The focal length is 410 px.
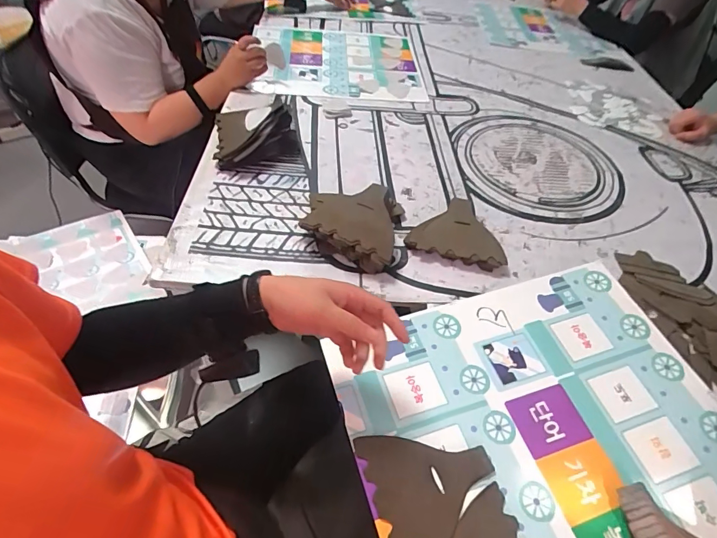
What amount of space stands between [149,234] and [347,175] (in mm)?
626

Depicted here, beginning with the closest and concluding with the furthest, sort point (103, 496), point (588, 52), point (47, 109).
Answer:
1. point (103, 496)
2. point (47, 109)
3. point (588, 52)

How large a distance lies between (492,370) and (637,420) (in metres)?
0.186

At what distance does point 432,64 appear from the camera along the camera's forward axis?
1311 mm

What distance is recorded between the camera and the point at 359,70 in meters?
1.144

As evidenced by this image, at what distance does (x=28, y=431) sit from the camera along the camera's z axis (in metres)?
0.258

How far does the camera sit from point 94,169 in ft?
3.792

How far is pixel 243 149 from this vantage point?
2.605ft

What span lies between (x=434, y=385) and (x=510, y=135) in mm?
696

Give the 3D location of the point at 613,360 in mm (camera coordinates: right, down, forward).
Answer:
(355, 127, 566)

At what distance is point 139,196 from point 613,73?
145.7 centimetres

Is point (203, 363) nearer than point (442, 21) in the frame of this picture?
Yes

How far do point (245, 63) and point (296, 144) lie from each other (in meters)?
0.323

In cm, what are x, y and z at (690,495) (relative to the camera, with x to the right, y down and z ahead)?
(38.5, 26.2, 47.0)

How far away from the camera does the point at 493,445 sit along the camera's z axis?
1.614 feet

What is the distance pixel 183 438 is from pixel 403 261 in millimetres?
446

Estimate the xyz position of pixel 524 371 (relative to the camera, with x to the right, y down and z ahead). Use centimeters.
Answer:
(22.6, 14.0, 55.4)

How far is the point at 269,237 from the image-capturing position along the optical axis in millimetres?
692

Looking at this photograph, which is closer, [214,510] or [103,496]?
[103,496]

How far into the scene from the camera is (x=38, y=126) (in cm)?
104.1

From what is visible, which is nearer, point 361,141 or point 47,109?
point 361,141

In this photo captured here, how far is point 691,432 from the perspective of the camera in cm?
50.9

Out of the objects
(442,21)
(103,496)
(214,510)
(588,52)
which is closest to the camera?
(103,496)
